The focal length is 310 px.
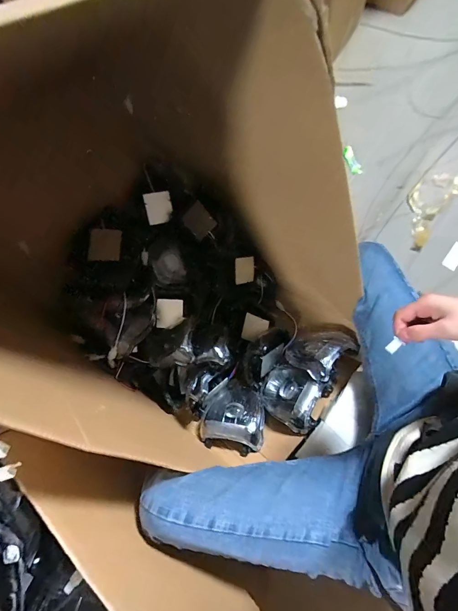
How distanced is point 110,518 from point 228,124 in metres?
0.636

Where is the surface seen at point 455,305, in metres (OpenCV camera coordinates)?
(0.244, 0.001, 0.337)

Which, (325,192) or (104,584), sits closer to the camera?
(104,584)

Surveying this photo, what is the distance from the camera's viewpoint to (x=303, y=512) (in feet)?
1.381

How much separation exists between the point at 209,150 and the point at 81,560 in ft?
2.216

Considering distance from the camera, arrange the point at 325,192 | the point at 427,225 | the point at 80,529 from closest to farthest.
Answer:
1. the point at 80,529
2. the point at 325,192
3. the point at 427,225

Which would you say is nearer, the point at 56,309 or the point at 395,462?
the point at 395,462

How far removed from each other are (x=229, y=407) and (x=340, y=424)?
8.93 inches

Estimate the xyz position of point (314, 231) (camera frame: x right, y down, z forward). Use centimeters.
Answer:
(15.5, -13.4, 57.3)

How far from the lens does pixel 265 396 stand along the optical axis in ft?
2.195

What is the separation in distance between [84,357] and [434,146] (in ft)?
3.990

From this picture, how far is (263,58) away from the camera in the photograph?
0.376 metres

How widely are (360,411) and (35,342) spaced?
650 mm

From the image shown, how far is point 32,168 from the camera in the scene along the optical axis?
582 mm

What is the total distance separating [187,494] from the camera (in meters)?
0.412

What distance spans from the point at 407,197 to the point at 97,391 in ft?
3.627

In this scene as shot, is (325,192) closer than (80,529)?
No

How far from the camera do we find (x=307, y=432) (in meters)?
0.604

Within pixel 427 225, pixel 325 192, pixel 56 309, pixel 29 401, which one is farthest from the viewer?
pixel 427 225

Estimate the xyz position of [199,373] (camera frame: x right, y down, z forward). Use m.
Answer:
(-0.061, 0.142, 0.648)

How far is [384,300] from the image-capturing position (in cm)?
55.3

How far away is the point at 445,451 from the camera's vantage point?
13.86 inches

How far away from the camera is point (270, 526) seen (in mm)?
405
